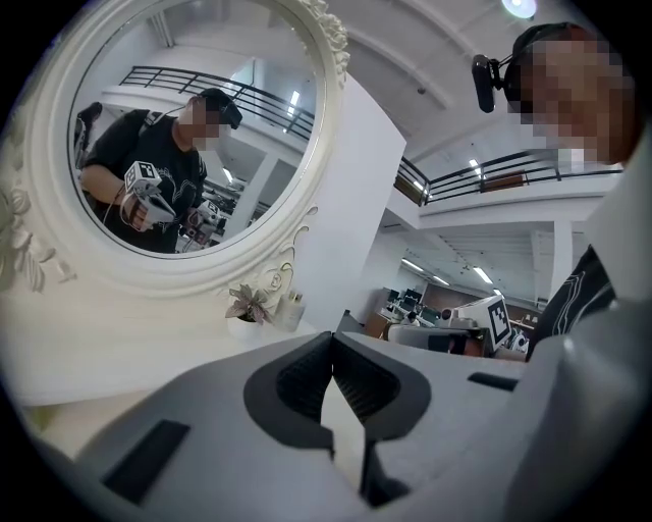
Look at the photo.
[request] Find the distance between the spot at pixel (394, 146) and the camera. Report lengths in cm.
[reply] 80.3cm
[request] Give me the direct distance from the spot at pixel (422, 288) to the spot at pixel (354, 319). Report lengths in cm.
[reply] 336.5cm
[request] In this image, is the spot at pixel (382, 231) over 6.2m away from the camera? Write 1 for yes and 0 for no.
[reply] 0
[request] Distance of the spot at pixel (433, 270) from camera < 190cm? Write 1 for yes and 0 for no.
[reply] 0
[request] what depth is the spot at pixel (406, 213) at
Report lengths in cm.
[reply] 274.2cm
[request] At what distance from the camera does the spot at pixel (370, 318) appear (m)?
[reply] 3.337m
